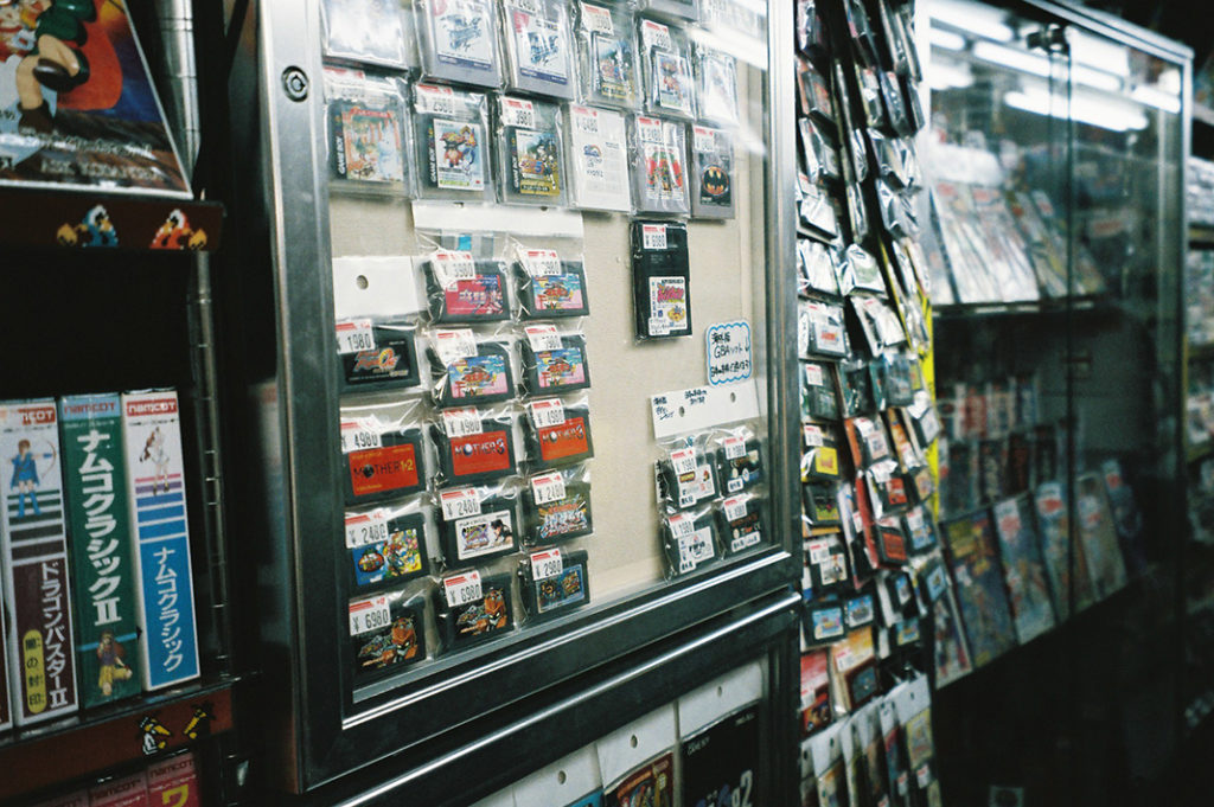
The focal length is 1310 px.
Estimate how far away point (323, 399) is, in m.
0.75
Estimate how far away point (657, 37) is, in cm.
100.4
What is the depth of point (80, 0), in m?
0.69
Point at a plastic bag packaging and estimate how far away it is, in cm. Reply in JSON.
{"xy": [366, 133], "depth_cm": 79.2}
